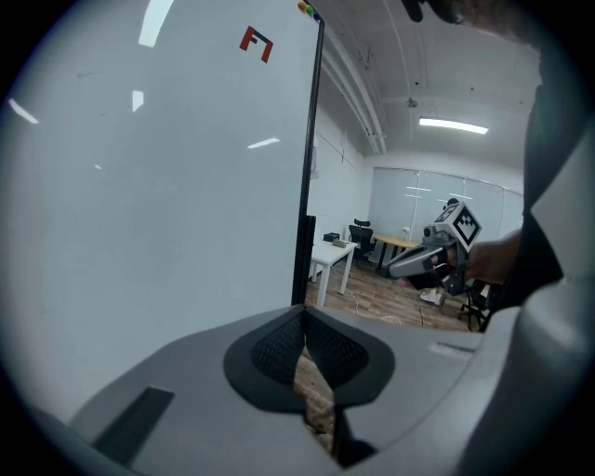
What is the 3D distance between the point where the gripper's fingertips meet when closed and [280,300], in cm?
16.4

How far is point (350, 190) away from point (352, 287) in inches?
76.71

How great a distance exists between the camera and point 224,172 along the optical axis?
0.422 feet

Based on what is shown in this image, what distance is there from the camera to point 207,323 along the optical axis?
14.0 cm

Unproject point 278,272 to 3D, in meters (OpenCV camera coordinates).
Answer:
(-0.035, 0.061, 0.233)

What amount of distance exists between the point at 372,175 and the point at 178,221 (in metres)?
3.96

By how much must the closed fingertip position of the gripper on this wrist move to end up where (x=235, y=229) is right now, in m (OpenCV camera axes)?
(-0.082, -0.063, 0.045)

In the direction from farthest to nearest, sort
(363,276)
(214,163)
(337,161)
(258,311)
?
(363,276), (337,161), (258,311), (214,163)

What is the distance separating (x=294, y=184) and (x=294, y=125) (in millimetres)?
97

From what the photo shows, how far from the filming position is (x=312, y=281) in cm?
221.9

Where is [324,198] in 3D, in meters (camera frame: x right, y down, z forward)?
(0.388, -0.586, 2.051)

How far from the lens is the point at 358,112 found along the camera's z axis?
1676mm

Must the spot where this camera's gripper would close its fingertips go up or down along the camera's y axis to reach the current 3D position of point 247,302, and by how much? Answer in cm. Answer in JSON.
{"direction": "down", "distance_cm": 4.3}

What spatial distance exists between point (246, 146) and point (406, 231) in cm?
347.7

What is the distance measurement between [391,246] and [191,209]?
3522 millimetres

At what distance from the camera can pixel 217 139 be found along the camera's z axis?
11.2 centimetres

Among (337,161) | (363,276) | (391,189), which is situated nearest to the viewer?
(337,161)

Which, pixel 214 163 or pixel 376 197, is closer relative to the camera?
pixel 214 163

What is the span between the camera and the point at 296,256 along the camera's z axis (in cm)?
26.4

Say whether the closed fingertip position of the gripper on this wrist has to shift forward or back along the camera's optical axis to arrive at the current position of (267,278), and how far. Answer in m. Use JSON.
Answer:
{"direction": "forward", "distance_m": 0.103}

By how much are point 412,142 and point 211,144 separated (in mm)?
4238

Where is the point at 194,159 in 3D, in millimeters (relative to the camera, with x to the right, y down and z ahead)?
(-96, -72, 102)

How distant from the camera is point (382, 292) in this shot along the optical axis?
2.02 m

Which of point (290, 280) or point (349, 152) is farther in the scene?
point (349, 152)

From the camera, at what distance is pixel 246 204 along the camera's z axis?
0.16 meters

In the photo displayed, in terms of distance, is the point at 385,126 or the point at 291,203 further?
the point at 385,126

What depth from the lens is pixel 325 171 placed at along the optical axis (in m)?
1.94
